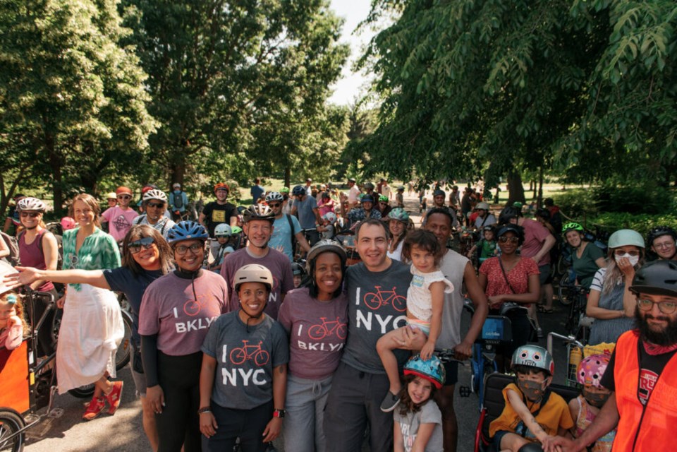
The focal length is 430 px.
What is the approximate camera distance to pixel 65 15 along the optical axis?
11.7 metres

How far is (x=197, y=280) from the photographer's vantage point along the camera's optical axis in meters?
3.20

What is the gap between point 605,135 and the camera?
5.33 meters

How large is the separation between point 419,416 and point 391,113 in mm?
8480

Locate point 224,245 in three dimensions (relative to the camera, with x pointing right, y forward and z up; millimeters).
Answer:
(-1886, 7148, -321)

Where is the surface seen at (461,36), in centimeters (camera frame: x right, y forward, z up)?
(175, 614, 269)

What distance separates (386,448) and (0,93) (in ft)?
42.3

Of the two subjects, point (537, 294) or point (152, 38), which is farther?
point (152, 38)

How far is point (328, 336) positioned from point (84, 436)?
295 cm

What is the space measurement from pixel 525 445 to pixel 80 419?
168 inches

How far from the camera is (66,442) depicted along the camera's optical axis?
407cm

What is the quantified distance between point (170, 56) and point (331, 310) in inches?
754

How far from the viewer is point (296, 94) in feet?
67.7

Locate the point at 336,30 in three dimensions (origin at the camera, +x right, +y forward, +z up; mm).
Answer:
(-91, 22391, 10114)

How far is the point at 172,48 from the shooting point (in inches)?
739

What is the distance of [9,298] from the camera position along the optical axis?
11.3ft

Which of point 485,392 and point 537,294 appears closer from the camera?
point 485,392

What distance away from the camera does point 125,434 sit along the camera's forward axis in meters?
4.23

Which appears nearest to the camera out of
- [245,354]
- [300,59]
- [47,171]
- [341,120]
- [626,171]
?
[245,354]

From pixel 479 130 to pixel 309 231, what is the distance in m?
4.58

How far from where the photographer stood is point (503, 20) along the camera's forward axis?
655 centimetres

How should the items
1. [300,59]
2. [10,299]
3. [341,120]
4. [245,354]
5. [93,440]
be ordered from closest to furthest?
[245,354] → [10,299] → [93,440] → [300,59] → [341,120]

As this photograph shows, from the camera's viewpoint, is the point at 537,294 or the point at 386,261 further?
the point at 537,294
